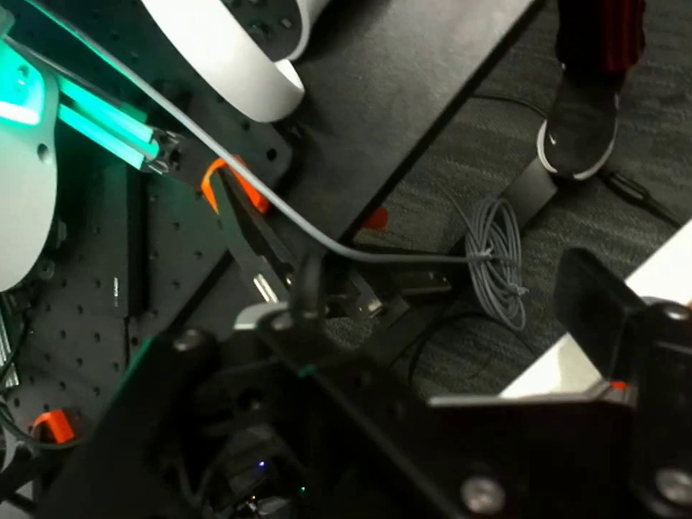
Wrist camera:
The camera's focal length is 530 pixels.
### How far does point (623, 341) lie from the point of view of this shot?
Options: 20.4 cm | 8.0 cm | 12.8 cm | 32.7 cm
12.8 cm

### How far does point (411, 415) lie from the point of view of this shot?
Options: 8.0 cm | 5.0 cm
8.0 cm

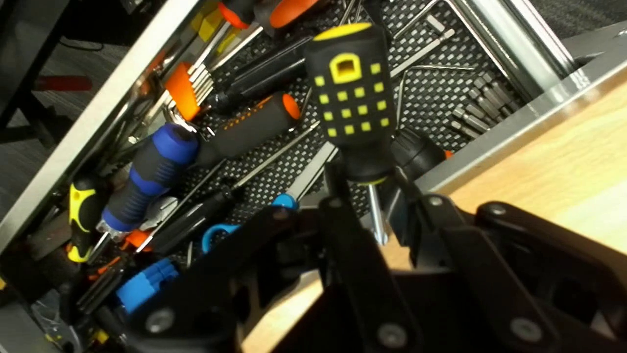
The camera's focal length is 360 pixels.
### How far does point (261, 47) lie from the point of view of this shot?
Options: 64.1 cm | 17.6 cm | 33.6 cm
33.6 cm

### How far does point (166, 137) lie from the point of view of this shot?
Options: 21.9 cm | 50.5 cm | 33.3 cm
33.3 cm

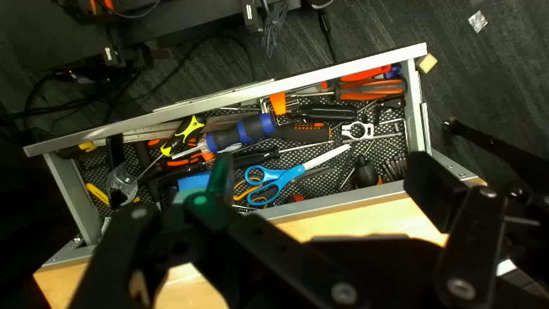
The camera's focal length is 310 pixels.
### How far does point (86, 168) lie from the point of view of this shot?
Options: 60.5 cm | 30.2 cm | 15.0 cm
60.5 cm

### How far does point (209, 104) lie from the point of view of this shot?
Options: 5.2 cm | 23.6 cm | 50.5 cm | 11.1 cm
50.5 cm

